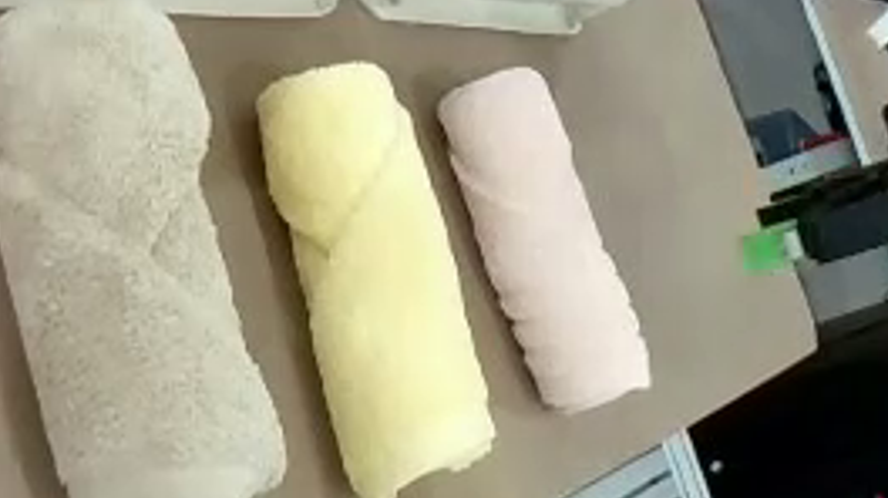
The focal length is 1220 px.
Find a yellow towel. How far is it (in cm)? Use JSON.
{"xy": [341, 156], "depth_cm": 58.6}
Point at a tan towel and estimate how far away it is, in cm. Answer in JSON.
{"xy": [156, 405], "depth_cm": 42.2}
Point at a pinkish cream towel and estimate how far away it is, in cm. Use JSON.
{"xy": [549, 270], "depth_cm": 74.4}
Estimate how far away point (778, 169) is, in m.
2.119
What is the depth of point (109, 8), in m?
0.464
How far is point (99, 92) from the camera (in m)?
0.447
